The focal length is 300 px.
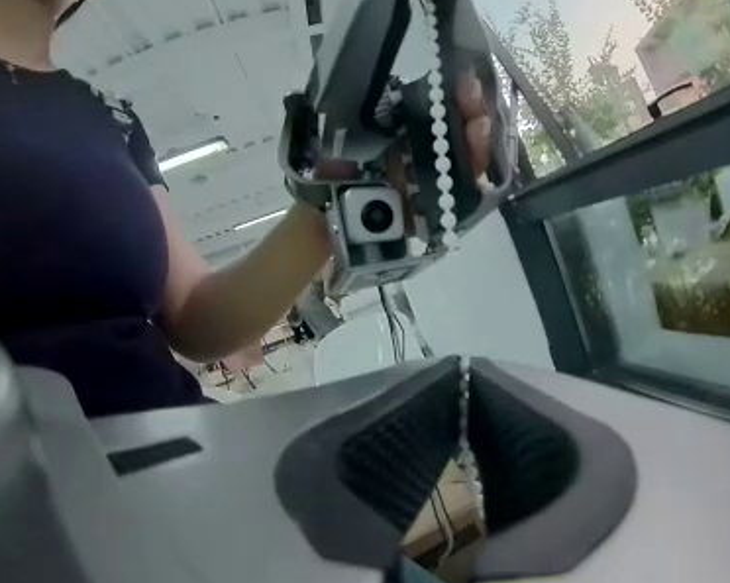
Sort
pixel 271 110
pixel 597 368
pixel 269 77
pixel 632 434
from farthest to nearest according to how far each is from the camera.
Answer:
pixel 271 110
pixel 269 77
pixel 597 368
pixel 632 434

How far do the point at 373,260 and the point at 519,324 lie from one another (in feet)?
2.331

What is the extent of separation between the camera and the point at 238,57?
1.893m

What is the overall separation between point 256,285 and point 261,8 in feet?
7.333

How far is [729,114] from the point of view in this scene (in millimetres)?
128

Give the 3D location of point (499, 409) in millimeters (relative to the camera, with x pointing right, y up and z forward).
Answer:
(39, -39, 87)

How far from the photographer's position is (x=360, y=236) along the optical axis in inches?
6.02

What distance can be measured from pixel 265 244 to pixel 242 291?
0.053 meters

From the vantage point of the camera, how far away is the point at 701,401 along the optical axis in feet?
1.317

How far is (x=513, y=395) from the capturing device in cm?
7.9

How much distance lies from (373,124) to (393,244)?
0.067 m

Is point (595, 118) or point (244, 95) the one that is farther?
point (244, 95)

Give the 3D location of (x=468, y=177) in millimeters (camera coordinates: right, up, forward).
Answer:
(44, 50, 120)

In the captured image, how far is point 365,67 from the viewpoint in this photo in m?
0.104

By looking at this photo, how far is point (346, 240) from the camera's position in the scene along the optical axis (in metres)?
0.155

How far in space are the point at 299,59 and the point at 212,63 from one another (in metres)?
0.685

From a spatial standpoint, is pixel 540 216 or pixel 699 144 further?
pixel 540 216

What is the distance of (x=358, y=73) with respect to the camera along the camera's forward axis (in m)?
0.108

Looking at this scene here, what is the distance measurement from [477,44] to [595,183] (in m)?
0.506

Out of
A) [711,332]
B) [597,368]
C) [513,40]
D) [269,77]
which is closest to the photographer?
[711,332]

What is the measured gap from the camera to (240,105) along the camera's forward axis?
8.261ft

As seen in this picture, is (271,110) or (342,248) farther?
(271,110)

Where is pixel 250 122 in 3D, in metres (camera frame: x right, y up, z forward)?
(-1.309, 1.661, 2.877)
